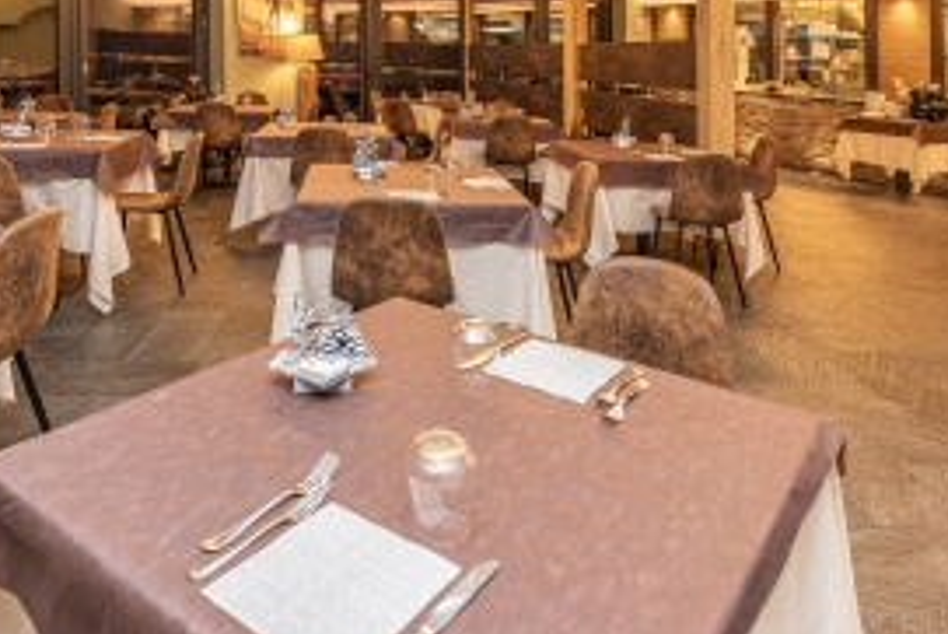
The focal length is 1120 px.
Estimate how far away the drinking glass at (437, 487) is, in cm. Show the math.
Edges: (444, 428), (436, 546)
Real span ≈ 14.2 cm
Span in pixels = √((444 - 436)² + (546 - 428)²) = 118 px
Depth = focal length × real span / span in pixels = 1120 × 14.2 / 118 = 134.8 cm
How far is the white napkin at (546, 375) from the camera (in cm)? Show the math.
Edges: (483, 370), (624, 365)
Real span ≈ 24.2 cm
Span in pixels = √((624 - 483)² + (370 - 365)²) = 141 px
Depth = focal length × real span / span in pixels = 1120 × 24.2 / 141 = 192.2 cm
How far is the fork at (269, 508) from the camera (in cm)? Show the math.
Edges: (207, 554), (340, 459)
Real span ≈ 20.3 cm
Span in pixels = √((340 - 207)² + (554 - 459)²) = 163 px
Depth = focal length × real span / span in pixels = 1120 × 20.3 / 163 = 139.5 cm
